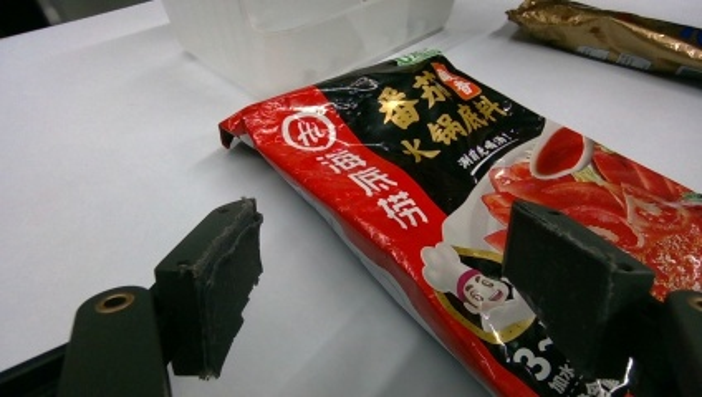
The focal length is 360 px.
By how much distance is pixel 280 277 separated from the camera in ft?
0.50

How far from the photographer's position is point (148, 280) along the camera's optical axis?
148mm

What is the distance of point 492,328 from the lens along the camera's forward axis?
10.9cm

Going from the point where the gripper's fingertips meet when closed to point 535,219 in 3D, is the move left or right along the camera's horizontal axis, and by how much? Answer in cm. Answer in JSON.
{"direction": "right", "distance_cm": 3.3}

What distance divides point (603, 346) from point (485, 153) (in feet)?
0.42

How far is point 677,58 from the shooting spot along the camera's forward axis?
0.27 metres

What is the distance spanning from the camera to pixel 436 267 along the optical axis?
0.12 meters

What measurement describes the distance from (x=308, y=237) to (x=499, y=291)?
0.09 m

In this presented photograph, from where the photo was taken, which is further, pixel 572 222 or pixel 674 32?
pixel 674 32

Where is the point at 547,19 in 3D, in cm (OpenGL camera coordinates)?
(16.7, 15.4, -30.4)

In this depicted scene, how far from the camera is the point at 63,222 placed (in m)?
0.17

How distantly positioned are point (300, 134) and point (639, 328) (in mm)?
146

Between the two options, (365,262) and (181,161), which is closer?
(365,262)

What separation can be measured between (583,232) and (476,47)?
287 mm

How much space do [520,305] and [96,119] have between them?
25.3 centimetres

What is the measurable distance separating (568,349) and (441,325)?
0.139 feet

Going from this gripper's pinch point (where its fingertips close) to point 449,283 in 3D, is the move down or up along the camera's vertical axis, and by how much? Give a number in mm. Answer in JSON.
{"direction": "down", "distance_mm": 21}

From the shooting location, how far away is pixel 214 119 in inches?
8.91

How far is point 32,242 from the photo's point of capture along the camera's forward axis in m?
0.16

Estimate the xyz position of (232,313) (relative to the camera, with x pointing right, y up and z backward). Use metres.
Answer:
(-0.026, -0.025, -0.078)

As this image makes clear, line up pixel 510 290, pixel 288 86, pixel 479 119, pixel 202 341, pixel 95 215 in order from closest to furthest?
pixel 202 341
pixel 510 290
pixel 95 215
pixel 479 119
pixel 288 86

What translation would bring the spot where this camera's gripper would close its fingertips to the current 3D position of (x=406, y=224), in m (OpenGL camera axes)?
(0.012, -0.002, -0.026)

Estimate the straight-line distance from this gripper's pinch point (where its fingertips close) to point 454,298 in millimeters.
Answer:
34

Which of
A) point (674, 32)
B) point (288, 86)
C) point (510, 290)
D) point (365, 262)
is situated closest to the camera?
point (510, 290)

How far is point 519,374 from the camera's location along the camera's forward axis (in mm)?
99

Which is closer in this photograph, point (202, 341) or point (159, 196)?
point (202, 341)

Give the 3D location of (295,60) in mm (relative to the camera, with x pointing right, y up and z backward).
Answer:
(-34, 84, -217)
